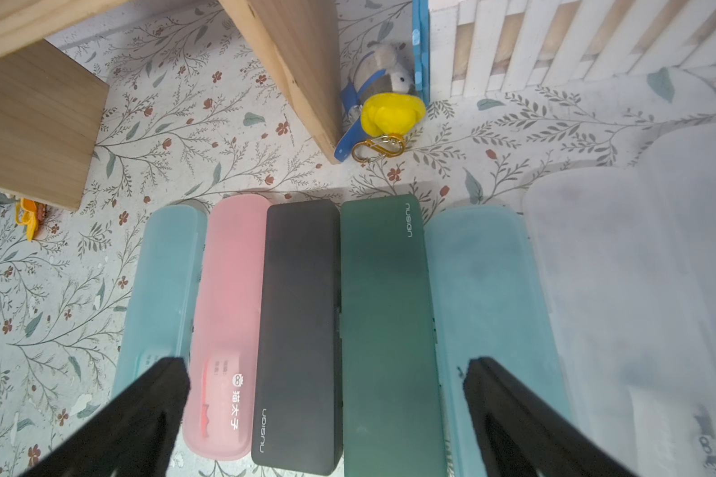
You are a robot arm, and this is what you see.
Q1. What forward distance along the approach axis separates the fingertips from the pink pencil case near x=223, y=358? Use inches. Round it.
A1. About 5 in

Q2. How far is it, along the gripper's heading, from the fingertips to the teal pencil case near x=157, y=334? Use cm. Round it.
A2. About 16 cm

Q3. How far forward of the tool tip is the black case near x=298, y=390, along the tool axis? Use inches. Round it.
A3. About 3 in

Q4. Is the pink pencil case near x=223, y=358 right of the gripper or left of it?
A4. Left

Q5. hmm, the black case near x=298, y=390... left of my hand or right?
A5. Left

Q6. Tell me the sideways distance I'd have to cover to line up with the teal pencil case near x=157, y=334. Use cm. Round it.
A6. 17 cm left

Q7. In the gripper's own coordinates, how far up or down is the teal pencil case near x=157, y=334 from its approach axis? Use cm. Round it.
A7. 16 cm down

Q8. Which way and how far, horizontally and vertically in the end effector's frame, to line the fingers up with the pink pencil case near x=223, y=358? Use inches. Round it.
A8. 4 in left, 6 in down

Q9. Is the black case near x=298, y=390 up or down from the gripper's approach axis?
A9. Down

